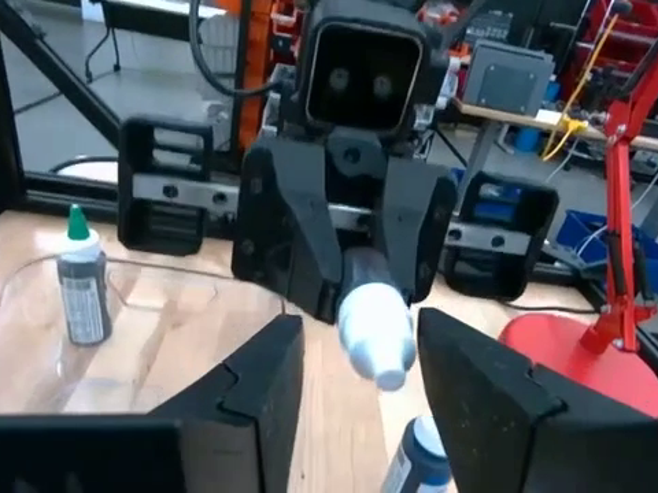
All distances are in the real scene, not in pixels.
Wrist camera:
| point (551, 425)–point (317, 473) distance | 28.6 cm |
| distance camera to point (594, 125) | 211.2 cm |
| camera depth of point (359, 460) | 32.0 cm |
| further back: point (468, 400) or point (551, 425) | Point (468, 400) |
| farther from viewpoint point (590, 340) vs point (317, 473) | Point (590, 340) |
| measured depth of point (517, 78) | 195.3 cm |
